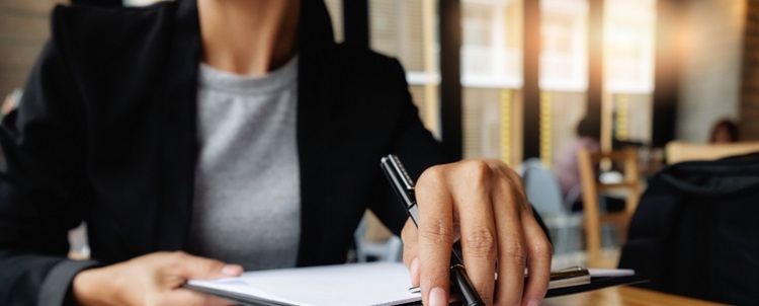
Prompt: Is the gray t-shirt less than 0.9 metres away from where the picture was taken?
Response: no

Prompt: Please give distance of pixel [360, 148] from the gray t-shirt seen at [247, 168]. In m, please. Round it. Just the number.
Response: 0.19

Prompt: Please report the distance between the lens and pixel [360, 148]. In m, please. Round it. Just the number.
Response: 1.17

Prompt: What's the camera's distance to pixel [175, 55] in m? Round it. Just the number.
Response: 1.14

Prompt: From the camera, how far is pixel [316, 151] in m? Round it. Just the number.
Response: 1.16

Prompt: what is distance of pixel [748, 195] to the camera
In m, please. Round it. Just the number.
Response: 1.10

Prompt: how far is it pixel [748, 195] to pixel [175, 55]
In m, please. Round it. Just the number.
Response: 0.87

